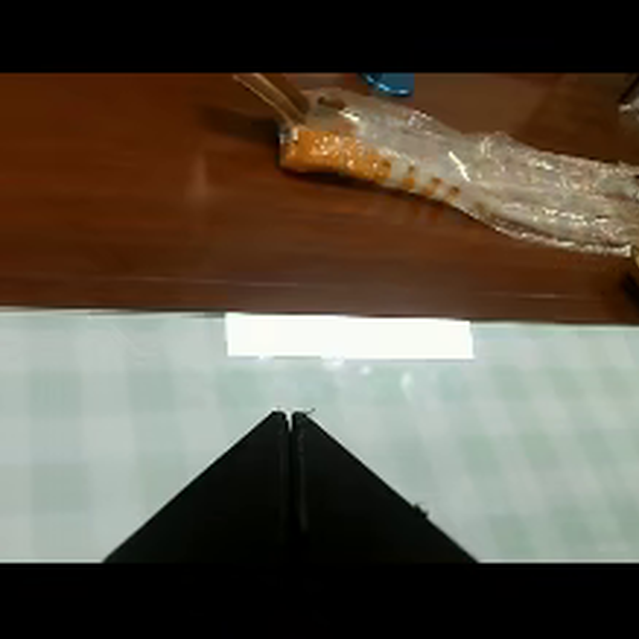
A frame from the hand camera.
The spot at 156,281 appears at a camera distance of 66.5 centimeters.
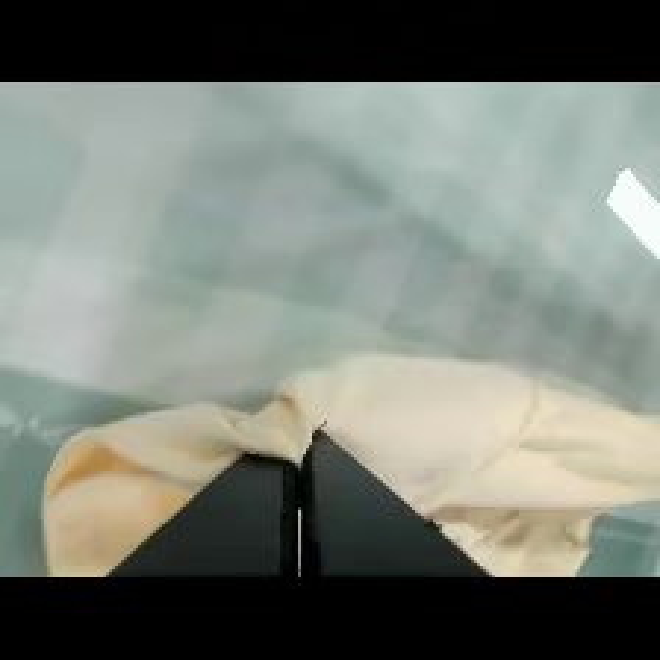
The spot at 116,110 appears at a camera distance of 26.1 centimeters.
